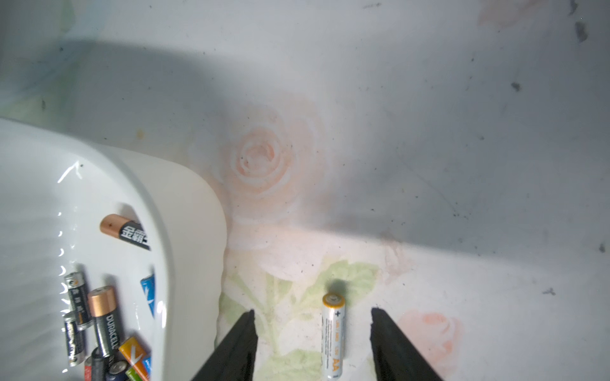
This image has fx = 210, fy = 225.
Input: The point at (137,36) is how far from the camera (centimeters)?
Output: It's roughly 14.2 cm from the lens.
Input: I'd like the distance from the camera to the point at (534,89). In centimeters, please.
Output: The camera is 10.9 cm from the point at (534,89).
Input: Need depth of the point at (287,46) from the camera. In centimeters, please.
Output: It's 12.7 cm away.
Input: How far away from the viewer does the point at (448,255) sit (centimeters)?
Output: 12.6 cm or so.
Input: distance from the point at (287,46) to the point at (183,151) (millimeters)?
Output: Roughly 93 mm.
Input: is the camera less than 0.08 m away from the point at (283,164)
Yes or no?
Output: no
